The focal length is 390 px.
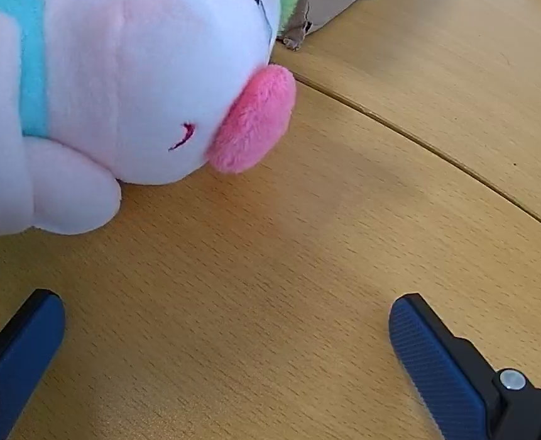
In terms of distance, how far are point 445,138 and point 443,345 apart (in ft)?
0.355

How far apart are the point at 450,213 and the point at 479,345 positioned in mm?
52

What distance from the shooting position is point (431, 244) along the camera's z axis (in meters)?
0.132

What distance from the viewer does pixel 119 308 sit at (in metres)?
0.110

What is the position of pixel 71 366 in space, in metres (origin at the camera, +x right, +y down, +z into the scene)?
(-0.057, 0.045, 0.098)

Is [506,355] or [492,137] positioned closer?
[506,355]

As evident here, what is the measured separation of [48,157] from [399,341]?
0.104 metres

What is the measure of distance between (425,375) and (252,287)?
2.28 inches

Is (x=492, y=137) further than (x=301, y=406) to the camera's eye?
Yes

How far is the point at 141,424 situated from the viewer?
9.3 centimetres

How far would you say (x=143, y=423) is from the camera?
0.306ft

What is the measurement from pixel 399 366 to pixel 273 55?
0.488ft

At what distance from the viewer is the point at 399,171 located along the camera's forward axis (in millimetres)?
148

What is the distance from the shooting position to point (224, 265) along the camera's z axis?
121mm

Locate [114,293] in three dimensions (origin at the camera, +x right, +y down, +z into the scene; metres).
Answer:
(-0.048, 0.024, 0.112)

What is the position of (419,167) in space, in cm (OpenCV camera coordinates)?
(6.2, -2.0, 15.0)

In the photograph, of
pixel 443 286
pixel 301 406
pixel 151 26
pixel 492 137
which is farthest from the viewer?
pixel 492 137

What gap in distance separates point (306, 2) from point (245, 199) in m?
0.102

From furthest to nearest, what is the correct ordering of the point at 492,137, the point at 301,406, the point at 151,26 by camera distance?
the point at 492,137 → the point at 301,406 → the point at 151,26

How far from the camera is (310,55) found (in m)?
0.182

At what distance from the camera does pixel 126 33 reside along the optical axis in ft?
0.212

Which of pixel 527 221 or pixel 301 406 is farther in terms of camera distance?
pixel 527 221

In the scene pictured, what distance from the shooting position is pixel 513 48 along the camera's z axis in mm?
221
